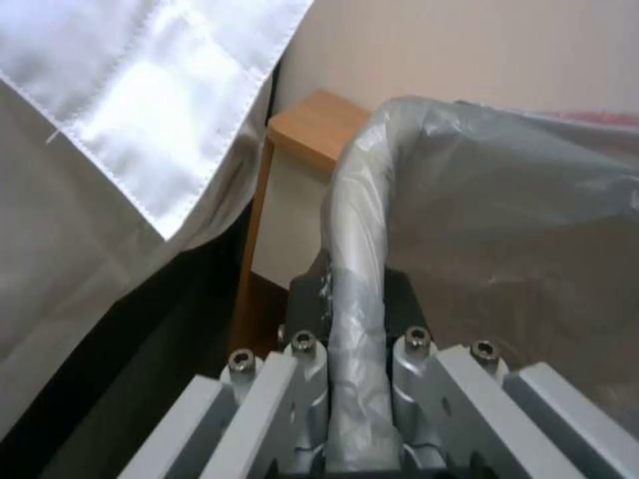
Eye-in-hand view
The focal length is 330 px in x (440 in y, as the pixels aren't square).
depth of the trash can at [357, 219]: 113 mm
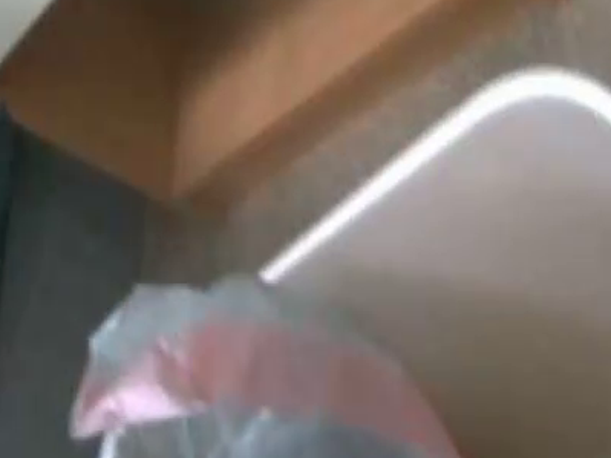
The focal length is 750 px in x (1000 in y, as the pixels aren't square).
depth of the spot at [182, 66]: 793 mm
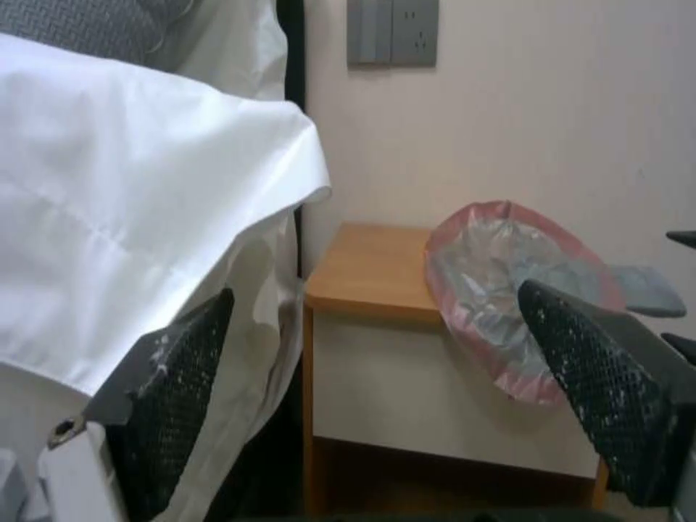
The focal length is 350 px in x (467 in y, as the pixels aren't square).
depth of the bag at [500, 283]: 415 mm
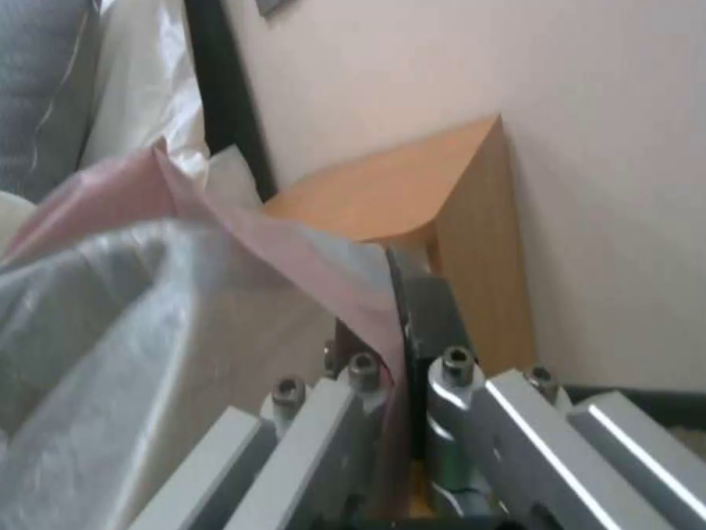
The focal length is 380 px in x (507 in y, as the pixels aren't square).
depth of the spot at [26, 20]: 584 mm
